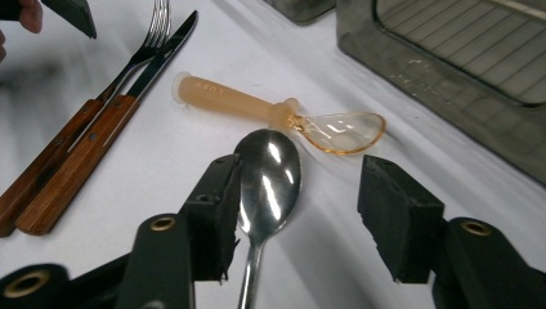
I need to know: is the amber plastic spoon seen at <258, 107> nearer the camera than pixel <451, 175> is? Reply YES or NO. NO.
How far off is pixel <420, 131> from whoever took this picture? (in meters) About 0.141 m.
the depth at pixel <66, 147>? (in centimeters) About 17.8 cm.
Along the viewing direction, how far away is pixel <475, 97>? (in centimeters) About 11.7 cm.
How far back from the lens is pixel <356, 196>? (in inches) About 5.1 in.
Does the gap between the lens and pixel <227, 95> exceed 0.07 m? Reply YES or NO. YES.
